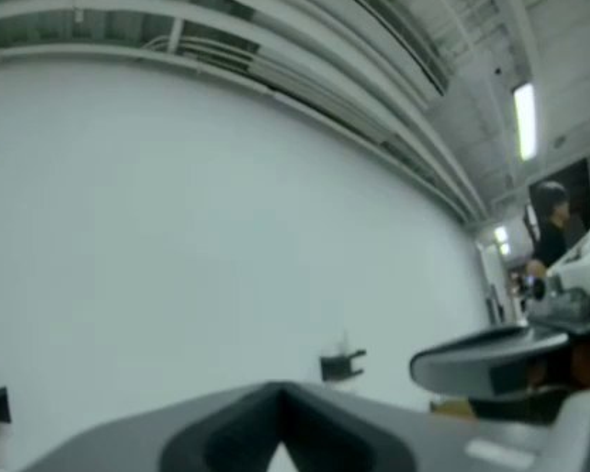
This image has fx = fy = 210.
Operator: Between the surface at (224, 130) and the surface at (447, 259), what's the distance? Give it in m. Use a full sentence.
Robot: The Euclidean distance from the surface at (224, 130) to the surface at (447, 259) measures 2.377 m.
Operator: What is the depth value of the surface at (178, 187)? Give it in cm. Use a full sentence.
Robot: From where the picture was taken, the surface at (178, 187) is about 66.8 cm away.
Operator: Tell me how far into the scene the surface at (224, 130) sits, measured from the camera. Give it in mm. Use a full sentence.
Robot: In this image, the depth of the surface at (224, 130) is roughly 910 mm.
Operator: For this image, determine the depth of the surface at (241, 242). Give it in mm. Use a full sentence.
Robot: In camera coordinates, the surface at (241, 242) has a depth of 715 mm.
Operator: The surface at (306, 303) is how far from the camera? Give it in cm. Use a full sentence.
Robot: The surface at (306, 303) appears at a camera distance of 76.0 cm.
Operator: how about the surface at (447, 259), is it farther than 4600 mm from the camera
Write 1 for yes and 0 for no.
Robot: 0
